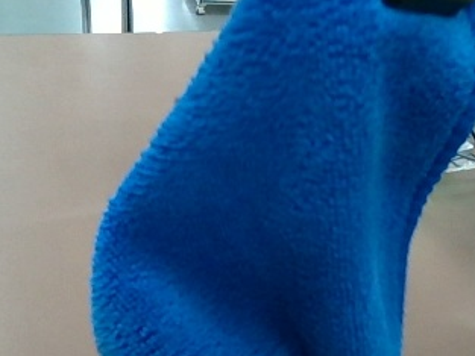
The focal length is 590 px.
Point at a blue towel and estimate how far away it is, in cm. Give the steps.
Location: (249, 268)
Edge pixels: (149, 146), (413, 228)
Apparent size = sqrt((413 - 149)^2 + (228 - 146)^2) = 276 px
Real size: about 5.8 cm
Depth = focal length * real size / apparent size = 590 * 5.8 / 276 = 12.4 cm
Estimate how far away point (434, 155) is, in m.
0.12
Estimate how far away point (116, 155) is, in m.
0.91
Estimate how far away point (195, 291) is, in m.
0.12
